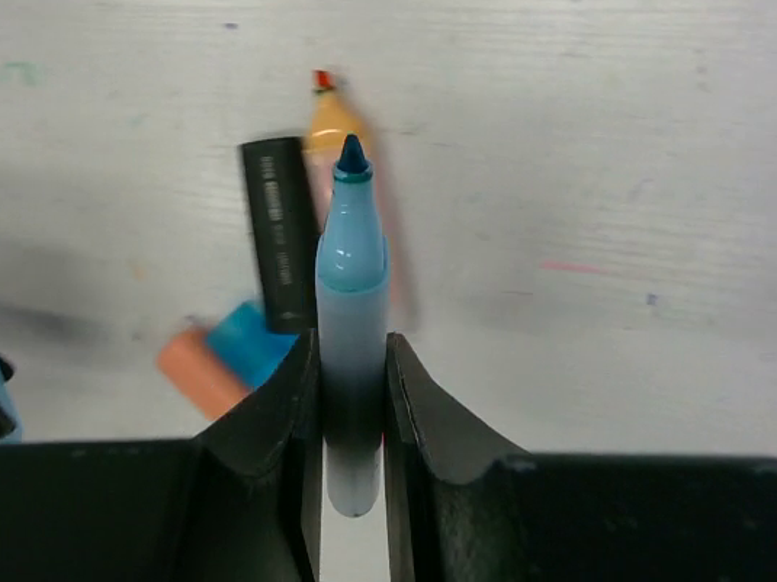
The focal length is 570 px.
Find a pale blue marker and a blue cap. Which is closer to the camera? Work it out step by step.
Pale blue marker: at (352, 264), depth: about 10.9 cm
Blue cap: at (241, 343), depth: about 22.8 cm
Depths: 10.9 < 22.8
Answer: pale blue marker
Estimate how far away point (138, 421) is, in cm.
26.4
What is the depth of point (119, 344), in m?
0.255
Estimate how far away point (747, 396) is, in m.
0.197
